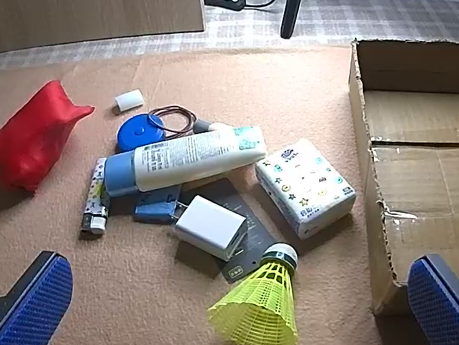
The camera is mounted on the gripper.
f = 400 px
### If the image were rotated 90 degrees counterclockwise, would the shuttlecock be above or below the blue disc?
above

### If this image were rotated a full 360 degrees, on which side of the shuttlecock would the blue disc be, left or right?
left

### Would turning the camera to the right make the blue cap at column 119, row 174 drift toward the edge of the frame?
yes

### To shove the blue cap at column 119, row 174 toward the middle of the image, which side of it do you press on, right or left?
left

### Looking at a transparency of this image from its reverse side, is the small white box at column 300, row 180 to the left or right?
left

